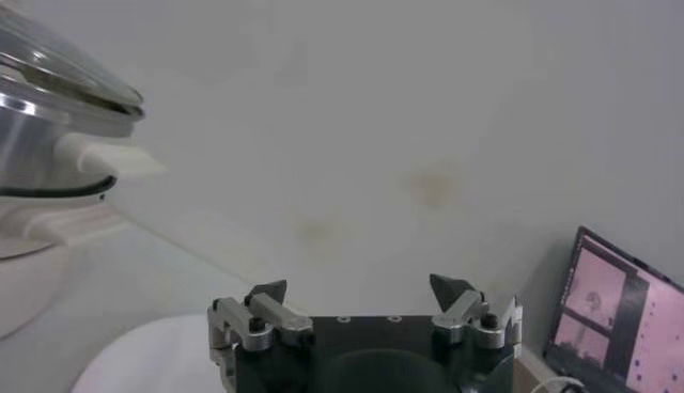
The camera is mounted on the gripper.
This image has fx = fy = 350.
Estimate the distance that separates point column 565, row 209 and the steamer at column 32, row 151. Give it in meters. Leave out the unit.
0.778
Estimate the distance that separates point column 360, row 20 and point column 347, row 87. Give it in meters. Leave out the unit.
0.115
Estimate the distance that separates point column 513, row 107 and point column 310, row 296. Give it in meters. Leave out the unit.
0.515
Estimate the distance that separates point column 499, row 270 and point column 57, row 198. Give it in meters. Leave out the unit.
0.687
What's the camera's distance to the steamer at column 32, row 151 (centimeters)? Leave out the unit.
22.7
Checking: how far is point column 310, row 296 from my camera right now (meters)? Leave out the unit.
0.669
